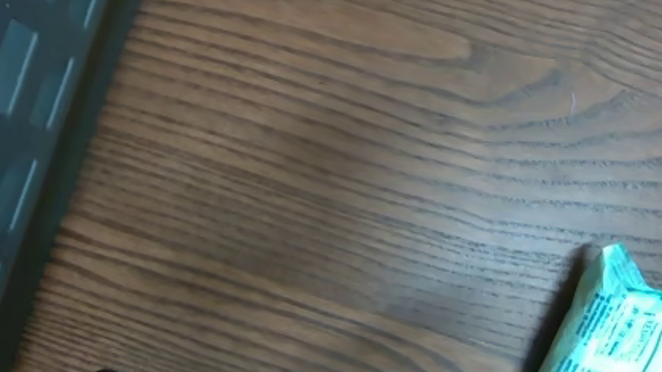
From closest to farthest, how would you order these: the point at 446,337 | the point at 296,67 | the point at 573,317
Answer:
the point at 573,317 → the point at 446,337 → the point at 296,67

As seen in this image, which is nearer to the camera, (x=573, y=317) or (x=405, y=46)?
(x=573, y=317)

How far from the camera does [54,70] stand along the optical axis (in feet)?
0.59

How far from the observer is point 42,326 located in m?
0.22

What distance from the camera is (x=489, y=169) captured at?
0.21 m

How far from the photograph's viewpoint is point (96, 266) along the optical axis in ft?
0.74

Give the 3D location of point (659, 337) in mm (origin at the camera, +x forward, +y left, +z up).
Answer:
(167, -115, -53)

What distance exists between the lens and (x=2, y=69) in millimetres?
156

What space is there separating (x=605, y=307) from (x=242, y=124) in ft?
0.53

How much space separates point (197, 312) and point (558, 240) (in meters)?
0.15

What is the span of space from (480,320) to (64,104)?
0.18 meters

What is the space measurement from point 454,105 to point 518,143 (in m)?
0.03

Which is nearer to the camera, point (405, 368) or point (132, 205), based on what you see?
point (405, 368)

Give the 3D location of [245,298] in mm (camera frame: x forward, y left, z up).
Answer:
(216, 35, -47)

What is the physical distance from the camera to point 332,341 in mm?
210

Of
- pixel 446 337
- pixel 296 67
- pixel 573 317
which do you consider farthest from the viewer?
pixel 296 67

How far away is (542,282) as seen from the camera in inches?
7.98

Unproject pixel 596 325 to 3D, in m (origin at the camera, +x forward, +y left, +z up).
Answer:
(0.173, -0.095, -0.050)

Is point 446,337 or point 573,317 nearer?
point 573,317

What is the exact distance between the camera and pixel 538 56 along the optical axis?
0.703ft

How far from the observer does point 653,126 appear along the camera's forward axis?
0.20m

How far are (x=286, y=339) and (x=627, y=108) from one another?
0.17 metres

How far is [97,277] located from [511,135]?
18.4 cm
